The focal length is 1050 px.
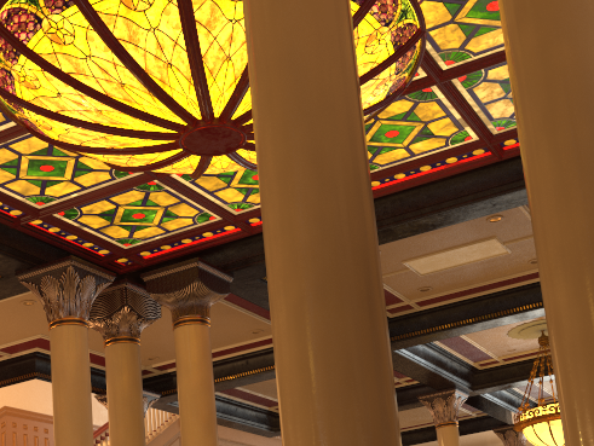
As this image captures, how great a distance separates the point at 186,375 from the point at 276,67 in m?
6.91

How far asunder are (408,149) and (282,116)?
5.88 meters

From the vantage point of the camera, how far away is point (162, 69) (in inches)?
261

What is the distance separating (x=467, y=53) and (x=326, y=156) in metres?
4.79

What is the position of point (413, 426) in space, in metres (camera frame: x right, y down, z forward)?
(2.38, 4.03, 20.60)

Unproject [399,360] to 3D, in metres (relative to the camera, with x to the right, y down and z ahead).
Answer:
(1.46, 1.90, 14.47)

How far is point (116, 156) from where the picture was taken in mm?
7700

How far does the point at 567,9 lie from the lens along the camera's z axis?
9.66 feet

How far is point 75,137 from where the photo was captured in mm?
7484

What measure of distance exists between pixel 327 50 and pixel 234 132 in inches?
151

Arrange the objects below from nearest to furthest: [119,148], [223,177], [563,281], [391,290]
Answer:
[563,281] < [119,148] < [223,177] < [391,290]

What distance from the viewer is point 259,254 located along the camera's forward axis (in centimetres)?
1039

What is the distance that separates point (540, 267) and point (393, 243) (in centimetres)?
828

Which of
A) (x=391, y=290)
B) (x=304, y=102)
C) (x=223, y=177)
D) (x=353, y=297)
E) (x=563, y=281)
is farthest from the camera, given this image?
(x=391, y=290)

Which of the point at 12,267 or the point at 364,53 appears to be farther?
the point at 12,267

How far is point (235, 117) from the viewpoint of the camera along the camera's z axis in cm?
709

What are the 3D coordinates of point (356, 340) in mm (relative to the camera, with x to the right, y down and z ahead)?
(174, 334, 2992)

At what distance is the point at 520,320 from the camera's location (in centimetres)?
1323

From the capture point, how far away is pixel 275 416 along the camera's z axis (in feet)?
59.5

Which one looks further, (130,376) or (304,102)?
(130,376)

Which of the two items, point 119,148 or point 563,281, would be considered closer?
point 563,281

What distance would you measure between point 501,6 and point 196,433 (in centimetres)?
718

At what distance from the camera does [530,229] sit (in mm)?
11146
